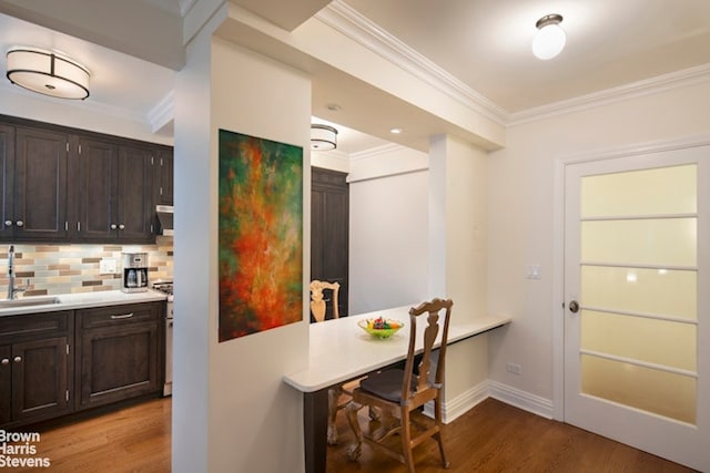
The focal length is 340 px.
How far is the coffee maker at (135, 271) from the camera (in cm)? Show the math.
Opposite edges: (135, 252), (135, 291)
True span ≈ 39.1 cm
Span in pixels = 291 - 252 = 39 px
Distance from the camera = focal length · true span / span in pixels = 340 · 39.1 / 39 = 340.9 cm
